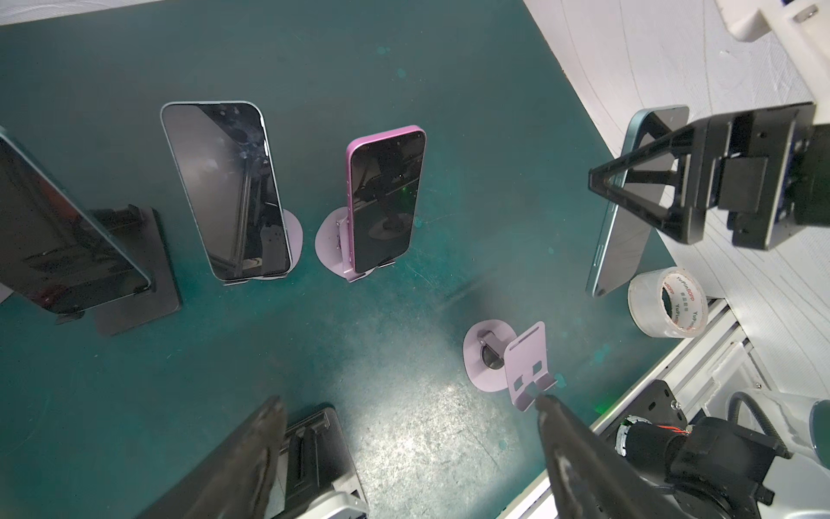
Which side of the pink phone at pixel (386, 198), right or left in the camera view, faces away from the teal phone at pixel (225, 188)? right
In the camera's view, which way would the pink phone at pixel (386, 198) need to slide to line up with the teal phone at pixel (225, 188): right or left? left
